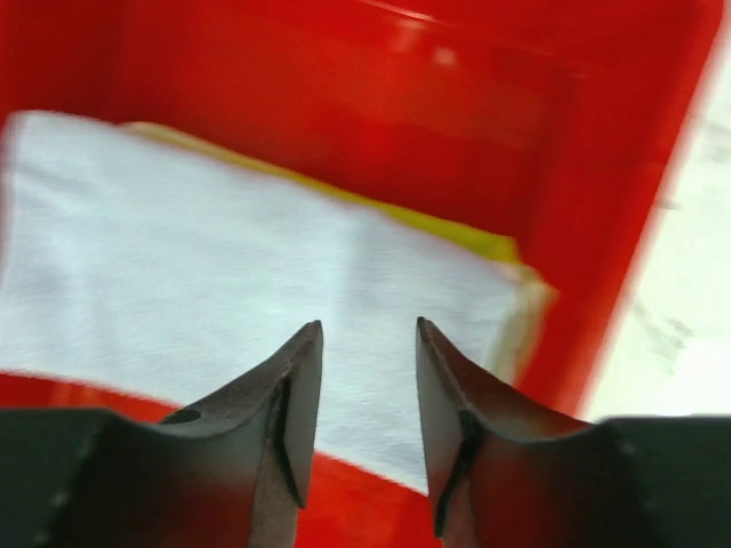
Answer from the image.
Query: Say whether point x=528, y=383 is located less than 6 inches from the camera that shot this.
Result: no
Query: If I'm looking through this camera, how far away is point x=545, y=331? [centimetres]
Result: Seen from the camera, point x=545, y=331 lies at a depth of 21.8 centimetres.
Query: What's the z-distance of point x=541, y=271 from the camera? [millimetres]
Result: The estimated depth of point x=541, y=271 from the camera is 238 millimetres.
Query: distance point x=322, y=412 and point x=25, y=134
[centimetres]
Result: Point x=322, y=412 and point x=25, y=134 are 18.2 centimetres apart.
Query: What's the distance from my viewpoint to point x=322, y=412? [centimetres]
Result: Looking through the camera, point x=322, y=412 is about 22.2 centimetres away.
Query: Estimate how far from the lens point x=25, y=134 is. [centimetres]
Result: The distance from the camera to point x=25, y=134 is 19.1 centimetres.
